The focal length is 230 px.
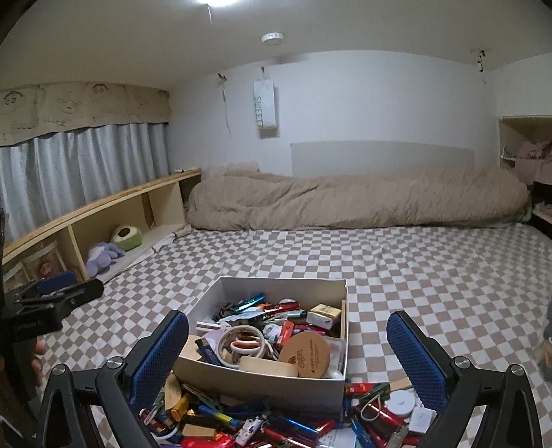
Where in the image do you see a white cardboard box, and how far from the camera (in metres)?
(264, 385), 0.279 metres

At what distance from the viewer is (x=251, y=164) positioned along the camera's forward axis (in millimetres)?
1370

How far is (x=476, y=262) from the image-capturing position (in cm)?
60.0

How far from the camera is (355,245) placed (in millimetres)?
882

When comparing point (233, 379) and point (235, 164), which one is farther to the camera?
point (235, 164)

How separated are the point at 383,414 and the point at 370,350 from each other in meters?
0.163

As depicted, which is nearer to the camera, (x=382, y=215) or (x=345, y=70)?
(x=382, y=215)

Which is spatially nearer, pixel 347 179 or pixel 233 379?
pixel 233 379

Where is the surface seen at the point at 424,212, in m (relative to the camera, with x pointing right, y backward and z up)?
(0.668, -0.908, 0.066)

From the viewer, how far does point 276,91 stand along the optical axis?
1247 millimetres

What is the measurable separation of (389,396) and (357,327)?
0.211 metres

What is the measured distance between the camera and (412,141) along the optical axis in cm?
114.2

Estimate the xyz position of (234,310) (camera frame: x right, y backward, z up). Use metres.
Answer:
(-0.095, -0.499, -0.194)

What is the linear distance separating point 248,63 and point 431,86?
111.4 cm

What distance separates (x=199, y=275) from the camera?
2.584 ft

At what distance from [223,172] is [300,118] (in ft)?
1.788

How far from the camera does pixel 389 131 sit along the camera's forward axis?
1.163m

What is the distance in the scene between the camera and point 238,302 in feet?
1.859
